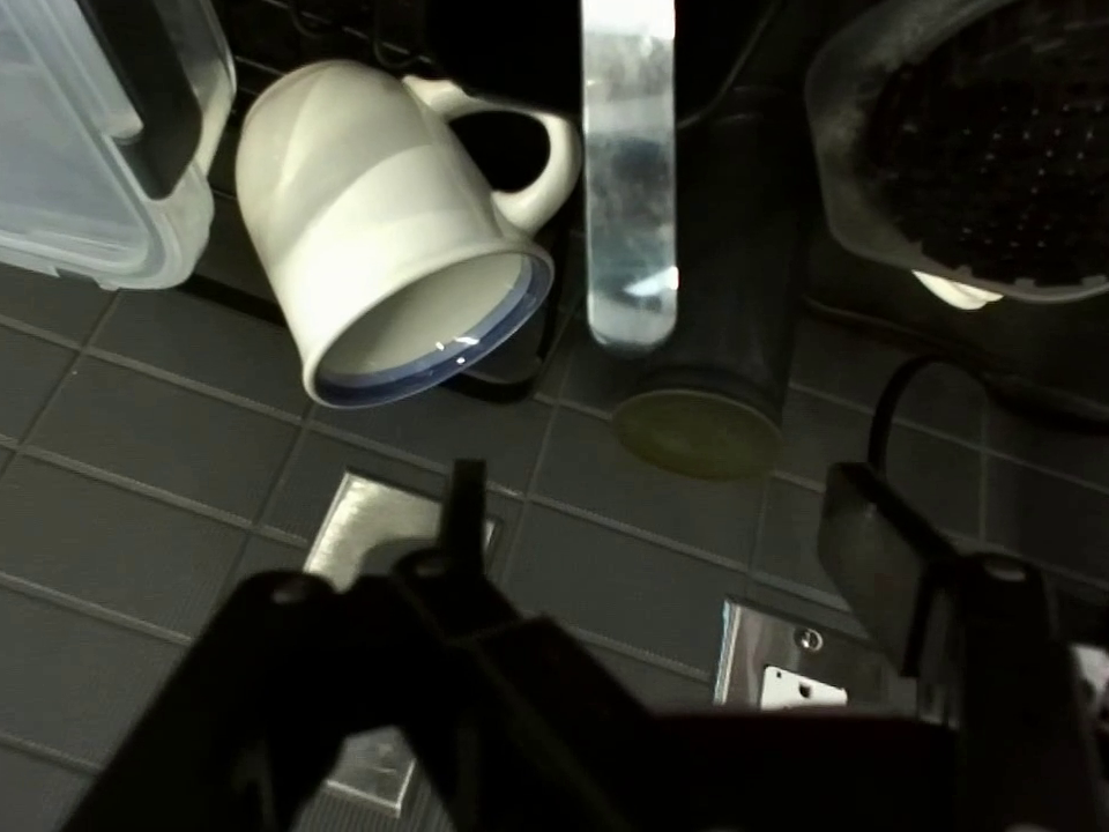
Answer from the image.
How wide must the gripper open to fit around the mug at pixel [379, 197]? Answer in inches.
The width across the mug at pixel [379, 197] works out to 4.2in.

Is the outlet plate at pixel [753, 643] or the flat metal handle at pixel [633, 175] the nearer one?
Out of the outlet plate at pixel [753, 643] and the flat metal handle at pixel [633, 175], closest to the camera is the flat metal handle.

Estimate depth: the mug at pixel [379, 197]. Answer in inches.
The range from the camera to the mug at pixel [379, 197] is 10.0in.

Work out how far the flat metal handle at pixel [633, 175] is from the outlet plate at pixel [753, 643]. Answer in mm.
A straight line from the flat metal handle at pixel [633, 175] to the outlet plate at pixel [753, 643] would be 243mm long.

